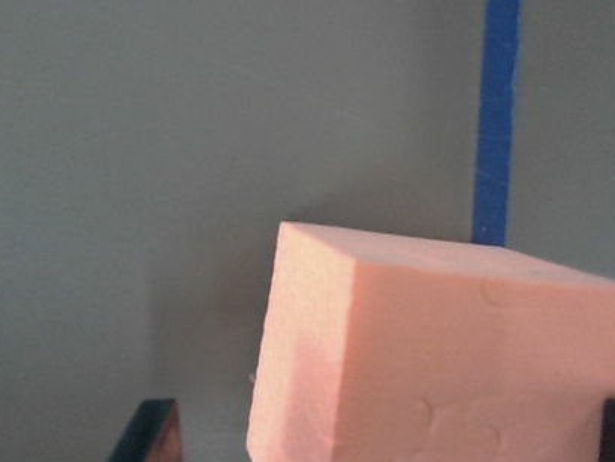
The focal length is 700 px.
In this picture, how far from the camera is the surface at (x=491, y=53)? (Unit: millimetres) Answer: The range from the camera to the surface at (x=491, y=53) is 184 millimeters.
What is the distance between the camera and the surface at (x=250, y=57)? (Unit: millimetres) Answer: In camera coordinates, the surface at (x=250, y=57) has a depth of 178 millimeters.
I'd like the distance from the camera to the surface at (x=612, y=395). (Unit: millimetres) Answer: The distance between the lens and the surface at (x=612, y=395) is 133 millimeters.
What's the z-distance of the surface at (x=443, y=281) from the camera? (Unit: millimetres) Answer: From the viewpoint of this photo, the surface at (x=443, y=281) is 125 millimeters away.
